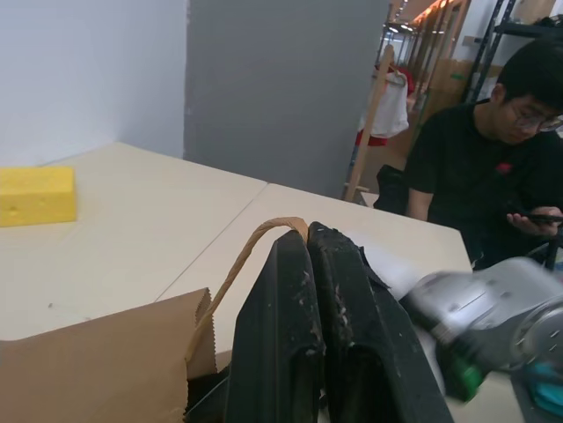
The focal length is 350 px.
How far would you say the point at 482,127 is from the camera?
890 mm

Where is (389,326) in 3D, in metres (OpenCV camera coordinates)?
(0.019, 0.021, 0.062)

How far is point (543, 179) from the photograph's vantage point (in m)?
0.921

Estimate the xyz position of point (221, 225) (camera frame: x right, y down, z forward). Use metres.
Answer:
(-0.098, 0.021, 0.562)

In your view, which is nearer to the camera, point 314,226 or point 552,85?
point 314,226

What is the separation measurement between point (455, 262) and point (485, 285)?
41.0 centimetres

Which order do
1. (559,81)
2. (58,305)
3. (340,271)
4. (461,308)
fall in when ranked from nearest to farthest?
(340,271) → (461,308) → (58,305) → (559,81)

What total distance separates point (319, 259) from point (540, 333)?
0.670 feet

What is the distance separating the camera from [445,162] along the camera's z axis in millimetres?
942

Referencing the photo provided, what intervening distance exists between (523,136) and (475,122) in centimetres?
11.5

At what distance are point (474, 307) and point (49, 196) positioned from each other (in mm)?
547

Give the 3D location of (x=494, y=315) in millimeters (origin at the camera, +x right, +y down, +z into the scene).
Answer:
(133, 65, 213)

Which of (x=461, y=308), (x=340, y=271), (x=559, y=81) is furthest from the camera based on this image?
(x=559, y=81)

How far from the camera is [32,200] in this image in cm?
47.9

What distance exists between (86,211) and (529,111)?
38.22 inches

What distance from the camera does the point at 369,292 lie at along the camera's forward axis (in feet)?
0.215

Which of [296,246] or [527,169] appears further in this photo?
[527,169]

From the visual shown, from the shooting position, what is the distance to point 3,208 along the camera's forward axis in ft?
1.530

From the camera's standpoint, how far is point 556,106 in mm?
801

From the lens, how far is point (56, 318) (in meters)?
0.348

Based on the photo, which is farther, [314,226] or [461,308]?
[461,308]

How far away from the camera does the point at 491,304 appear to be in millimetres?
218

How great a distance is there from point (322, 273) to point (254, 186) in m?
0.664
